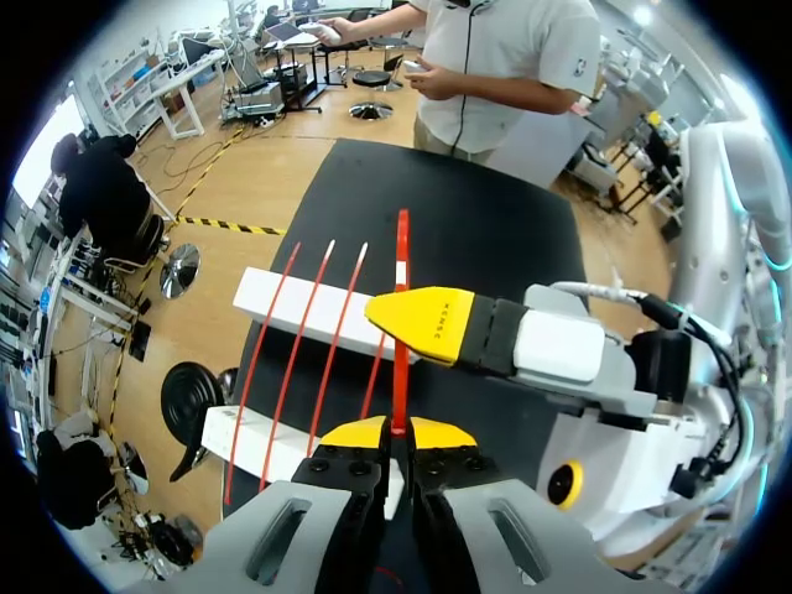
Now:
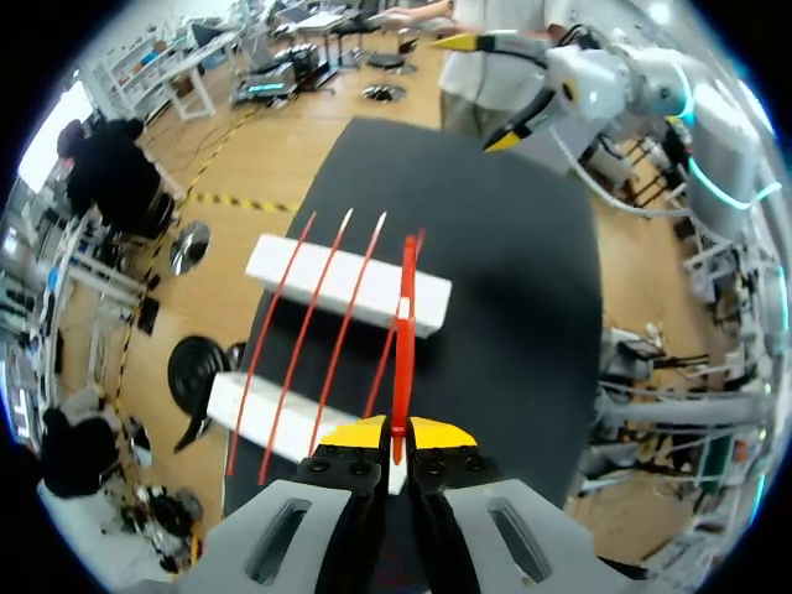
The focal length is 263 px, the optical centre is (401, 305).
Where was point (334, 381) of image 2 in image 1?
[324, 407]
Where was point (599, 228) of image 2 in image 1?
[583, 238]
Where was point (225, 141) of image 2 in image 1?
[214, 161]
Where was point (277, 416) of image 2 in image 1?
[270, 443]
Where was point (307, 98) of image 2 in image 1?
[294, 117]
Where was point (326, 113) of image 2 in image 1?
[313, 132]
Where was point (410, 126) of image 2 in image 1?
[393, 148]
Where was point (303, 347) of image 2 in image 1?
[292, 376]
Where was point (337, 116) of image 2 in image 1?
[324, 136]
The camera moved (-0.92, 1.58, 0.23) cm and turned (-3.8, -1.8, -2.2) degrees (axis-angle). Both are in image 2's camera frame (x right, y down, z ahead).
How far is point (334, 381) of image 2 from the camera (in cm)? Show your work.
Match in image 1: (324, 407)
Lens distortion: too large to triangulate
Depth ≈ 39.7 cm
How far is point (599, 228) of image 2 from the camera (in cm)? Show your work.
Match in image 1: (583, 238)
Lens distortion: too large to triangulate
Depth ≈ 154.4 cm
